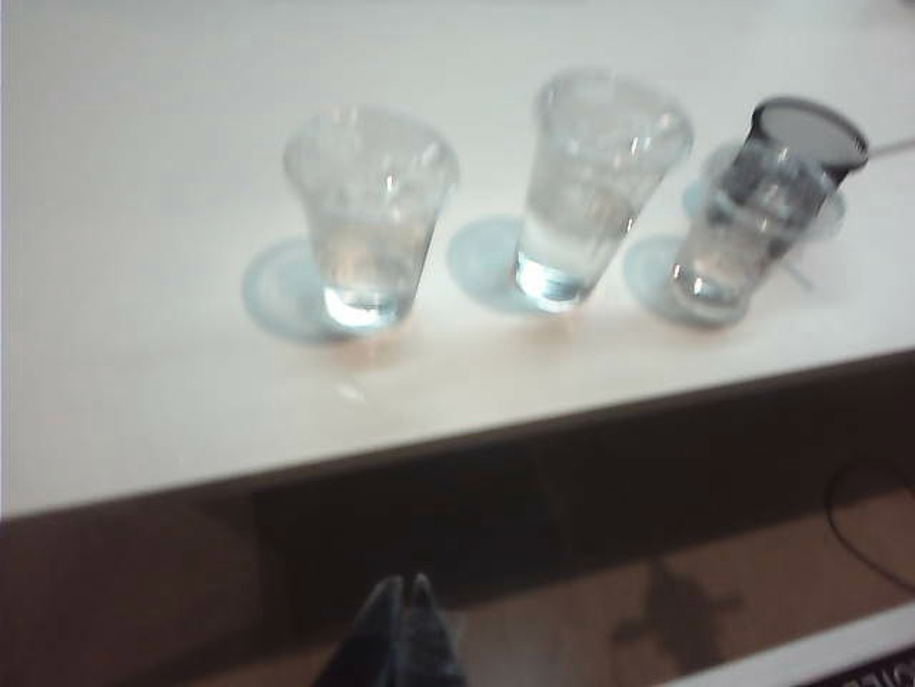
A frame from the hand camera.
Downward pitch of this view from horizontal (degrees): 52
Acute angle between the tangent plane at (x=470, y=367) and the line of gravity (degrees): 90
